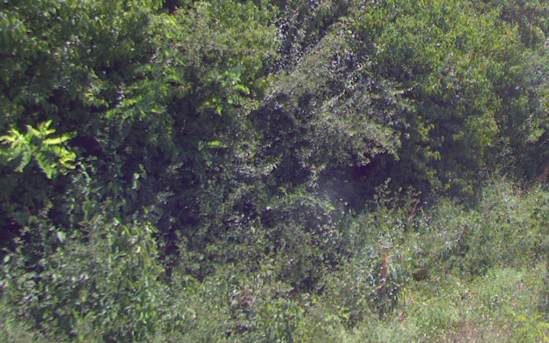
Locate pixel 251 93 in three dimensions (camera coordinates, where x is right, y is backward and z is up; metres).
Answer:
(-0.26, -7.04, 0.85)

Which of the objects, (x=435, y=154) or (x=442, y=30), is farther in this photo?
(x=442, y=30)

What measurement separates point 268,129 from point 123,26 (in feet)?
7.44

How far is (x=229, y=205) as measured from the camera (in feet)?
22.5

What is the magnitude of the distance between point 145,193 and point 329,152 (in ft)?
6.61

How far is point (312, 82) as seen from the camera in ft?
22.1

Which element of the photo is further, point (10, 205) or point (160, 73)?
point (160, 73)

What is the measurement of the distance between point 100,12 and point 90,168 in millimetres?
1355

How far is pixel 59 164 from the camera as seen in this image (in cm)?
607

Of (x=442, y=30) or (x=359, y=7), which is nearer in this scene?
(x=359, y=7)

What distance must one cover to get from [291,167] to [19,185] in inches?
118

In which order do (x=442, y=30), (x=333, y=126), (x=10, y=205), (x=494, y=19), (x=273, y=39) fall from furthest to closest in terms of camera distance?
(x=494, y=19) → (x=442, y=30) → (x=273, y=39) → (x=333, y=126) → (x=10, y=205)

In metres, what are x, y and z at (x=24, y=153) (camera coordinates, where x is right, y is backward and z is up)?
(-1.80, -4.63, 0.14)

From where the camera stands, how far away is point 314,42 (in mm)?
7432

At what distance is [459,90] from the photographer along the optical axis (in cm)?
848

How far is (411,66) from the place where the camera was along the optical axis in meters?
8.20

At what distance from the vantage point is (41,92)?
246 inches

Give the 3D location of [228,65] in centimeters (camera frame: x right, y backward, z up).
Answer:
(-49, -661, 109)

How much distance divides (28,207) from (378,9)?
537cm

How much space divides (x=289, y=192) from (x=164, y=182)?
48.3 inches

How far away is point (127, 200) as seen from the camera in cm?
567

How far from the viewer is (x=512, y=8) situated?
1304cm

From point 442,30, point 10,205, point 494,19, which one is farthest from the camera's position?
point 494,19
